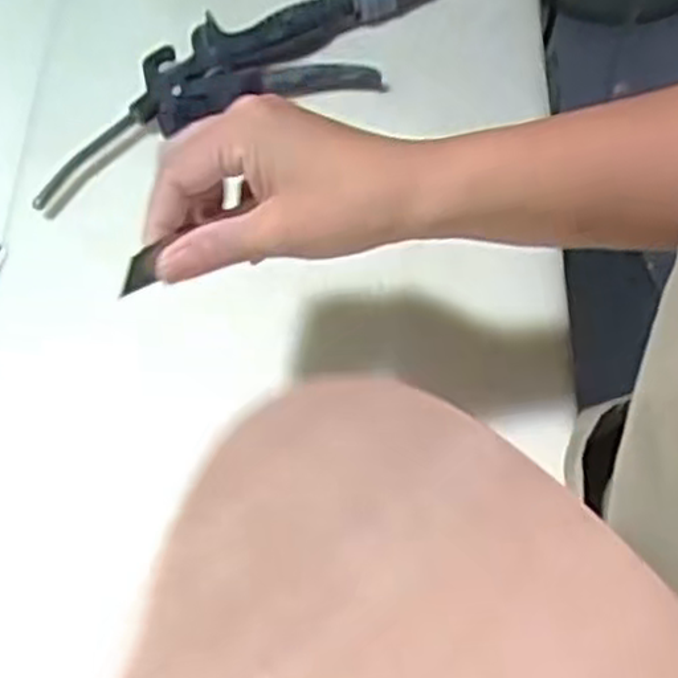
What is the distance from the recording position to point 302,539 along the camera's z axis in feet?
0.837

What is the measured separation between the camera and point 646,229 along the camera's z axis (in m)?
0.379

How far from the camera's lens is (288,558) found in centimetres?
25.0

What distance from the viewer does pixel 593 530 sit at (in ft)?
0.968

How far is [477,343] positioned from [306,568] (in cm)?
29.0

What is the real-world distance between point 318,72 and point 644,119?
0.260 m

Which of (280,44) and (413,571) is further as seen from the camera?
(280,44)

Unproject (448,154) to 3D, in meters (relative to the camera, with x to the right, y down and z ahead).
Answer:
(0.044, -0.074, 0.372)

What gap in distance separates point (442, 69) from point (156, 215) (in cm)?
30.7

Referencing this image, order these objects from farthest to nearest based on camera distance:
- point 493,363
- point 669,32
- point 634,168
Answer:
point 669,32 > point 493,363 > point 634,168

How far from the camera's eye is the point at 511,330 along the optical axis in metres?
0.530

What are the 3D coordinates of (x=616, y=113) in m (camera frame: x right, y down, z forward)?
(0.112, -0.091, 0.377)

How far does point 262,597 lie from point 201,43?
42.4 centimetres

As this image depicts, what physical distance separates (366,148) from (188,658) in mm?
214

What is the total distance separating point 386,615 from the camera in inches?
9.76

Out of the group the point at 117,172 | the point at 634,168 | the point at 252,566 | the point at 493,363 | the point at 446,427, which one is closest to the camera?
the point at 252,566

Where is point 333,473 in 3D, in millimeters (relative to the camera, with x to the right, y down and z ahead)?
(-2, 39, 273)

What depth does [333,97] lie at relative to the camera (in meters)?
0.597

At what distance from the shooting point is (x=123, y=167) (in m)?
0.573

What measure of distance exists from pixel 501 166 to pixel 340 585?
18.9 cm

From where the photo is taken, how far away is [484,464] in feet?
0.973

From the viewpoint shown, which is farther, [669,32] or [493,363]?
[669,32]
